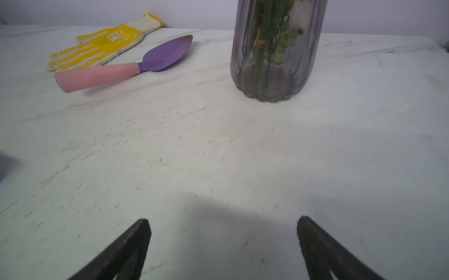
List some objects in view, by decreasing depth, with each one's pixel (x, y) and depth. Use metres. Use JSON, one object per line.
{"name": "yellow white glove", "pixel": [98, 48], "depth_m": 0.318}
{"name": "purple trowel", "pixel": [158, 58], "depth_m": 0.276}
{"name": "green plant stem", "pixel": [258, 53], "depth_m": 0.172}
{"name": "purple glass vase", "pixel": [275, 44], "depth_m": 0.161}

